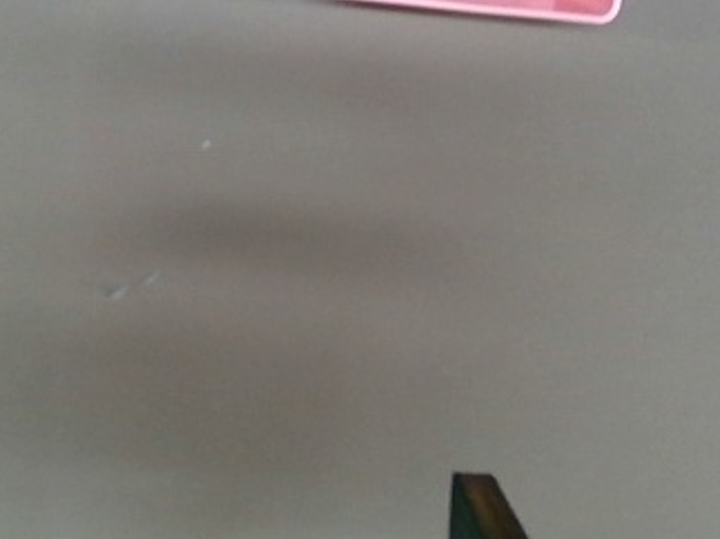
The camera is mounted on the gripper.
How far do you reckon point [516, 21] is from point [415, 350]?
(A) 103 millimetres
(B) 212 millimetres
(B)
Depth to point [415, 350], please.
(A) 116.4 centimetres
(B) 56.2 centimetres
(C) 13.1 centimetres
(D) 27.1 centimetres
(B)
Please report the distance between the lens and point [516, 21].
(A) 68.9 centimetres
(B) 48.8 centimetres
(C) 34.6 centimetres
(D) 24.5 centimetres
(B)
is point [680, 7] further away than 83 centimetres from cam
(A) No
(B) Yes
(A)
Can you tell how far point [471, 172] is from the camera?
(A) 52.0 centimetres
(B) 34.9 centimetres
(A)
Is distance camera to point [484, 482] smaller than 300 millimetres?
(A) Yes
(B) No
(A)
